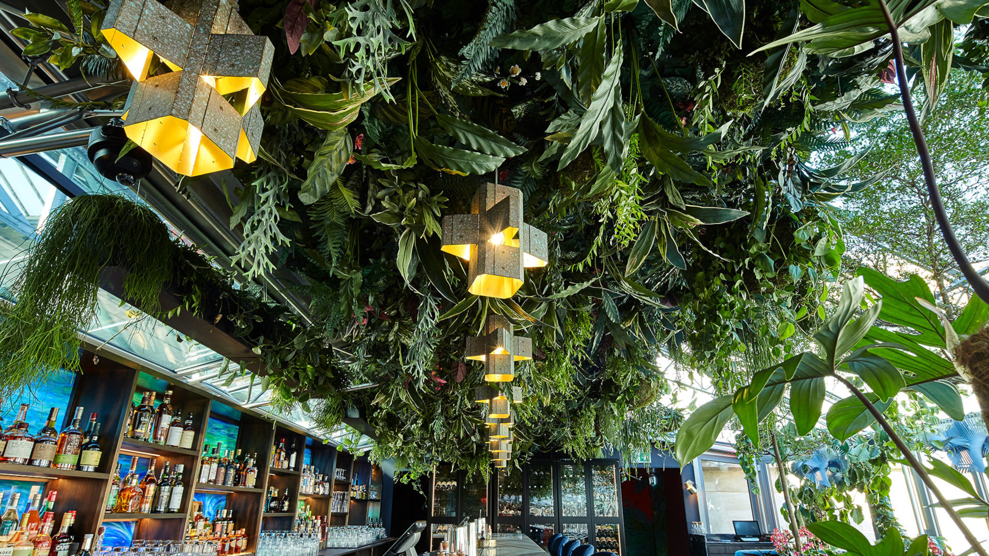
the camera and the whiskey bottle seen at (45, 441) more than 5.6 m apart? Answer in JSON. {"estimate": false}
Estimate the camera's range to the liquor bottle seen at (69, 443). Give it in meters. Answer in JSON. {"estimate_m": 2.97}
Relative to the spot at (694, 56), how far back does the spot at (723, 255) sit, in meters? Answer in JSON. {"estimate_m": 0.48}
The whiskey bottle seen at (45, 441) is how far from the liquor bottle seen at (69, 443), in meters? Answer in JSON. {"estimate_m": 0.18}
